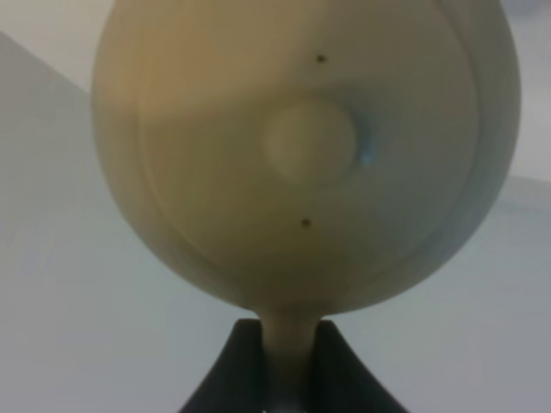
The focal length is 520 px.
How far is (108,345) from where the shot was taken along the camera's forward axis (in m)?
0.46

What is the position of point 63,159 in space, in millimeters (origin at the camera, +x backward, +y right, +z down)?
(-444, -183, -43)

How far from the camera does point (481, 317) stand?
39.9 cm

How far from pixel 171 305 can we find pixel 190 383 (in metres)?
0.07

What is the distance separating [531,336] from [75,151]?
1.277 feet

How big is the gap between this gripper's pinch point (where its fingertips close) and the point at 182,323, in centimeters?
34.3

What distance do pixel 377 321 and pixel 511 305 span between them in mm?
99

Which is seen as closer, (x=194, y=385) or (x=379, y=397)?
(x=379, y=397)

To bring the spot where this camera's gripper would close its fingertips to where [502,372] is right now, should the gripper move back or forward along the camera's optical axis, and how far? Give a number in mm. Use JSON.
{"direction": "forward", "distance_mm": 277}

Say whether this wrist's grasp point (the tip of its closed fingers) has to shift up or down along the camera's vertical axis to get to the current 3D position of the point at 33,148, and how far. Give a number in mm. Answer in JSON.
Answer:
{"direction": "up", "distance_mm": 82}

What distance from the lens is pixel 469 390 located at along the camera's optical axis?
0.41m

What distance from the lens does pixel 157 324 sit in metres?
0.45

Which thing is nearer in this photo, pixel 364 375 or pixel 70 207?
pixel 364 375

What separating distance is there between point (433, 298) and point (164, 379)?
0.24 metres

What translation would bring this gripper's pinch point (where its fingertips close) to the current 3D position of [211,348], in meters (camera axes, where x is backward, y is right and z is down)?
(-0.324, -0.062, 0.088)

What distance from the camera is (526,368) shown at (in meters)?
0.39

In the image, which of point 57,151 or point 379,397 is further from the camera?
point 57,151

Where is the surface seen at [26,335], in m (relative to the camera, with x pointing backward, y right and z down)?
(-0.458, -0.220, 0.108)

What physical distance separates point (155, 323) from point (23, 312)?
0.375 feet

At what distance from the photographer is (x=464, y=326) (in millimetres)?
404

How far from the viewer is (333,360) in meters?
0.10

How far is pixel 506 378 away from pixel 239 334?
355mm

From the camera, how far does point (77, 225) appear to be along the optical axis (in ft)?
1.48

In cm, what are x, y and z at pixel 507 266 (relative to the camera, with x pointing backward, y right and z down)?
(-39.0, 16.8, 4.1)

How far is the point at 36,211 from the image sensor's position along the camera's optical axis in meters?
0.45
